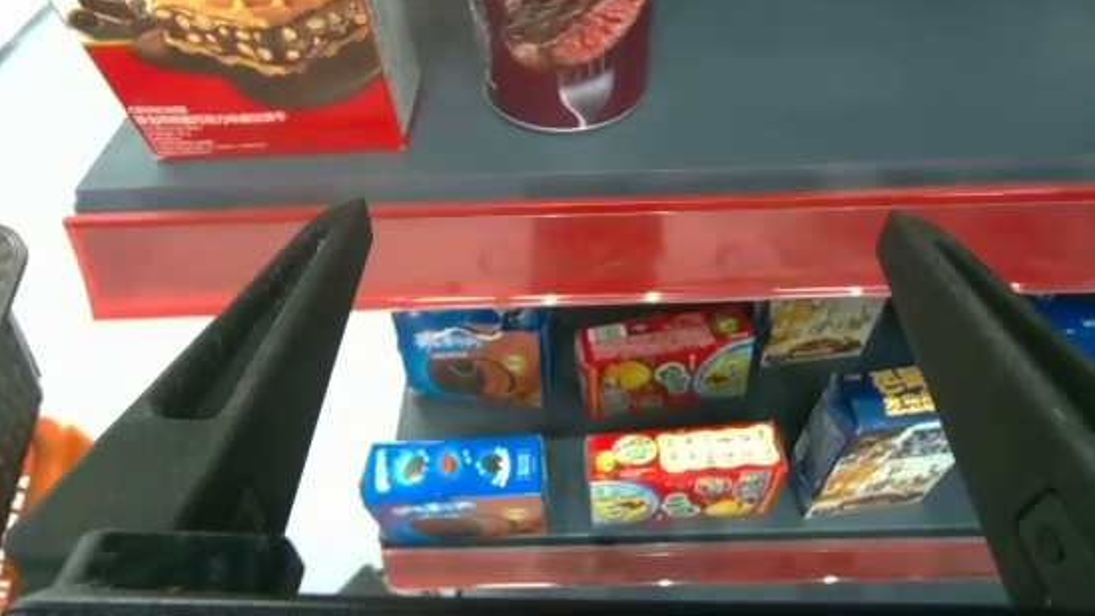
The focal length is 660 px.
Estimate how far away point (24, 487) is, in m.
0.30
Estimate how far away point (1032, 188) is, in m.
0.22
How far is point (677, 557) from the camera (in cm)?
51.9
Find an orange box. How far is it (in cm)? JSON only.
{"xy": [673, 475], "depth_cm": 47.0}
